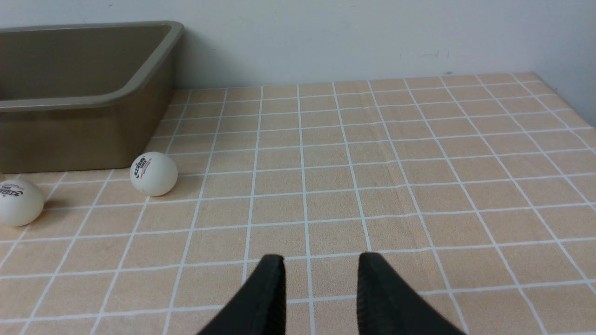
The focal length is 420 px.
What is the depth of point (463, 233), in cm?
33.7
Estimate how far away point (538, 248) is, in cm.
32.1
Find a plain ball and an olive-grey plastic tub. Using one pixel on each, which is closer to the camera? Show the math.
Plain ball: at (154, 170), depth: about 36.9 cm
Olive-grey plastic tub: at (85, 72), depth: about 54.9 cm
Depths: 36.9 < 54.9
Answer: plain ball
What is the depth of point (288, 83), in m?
0.588
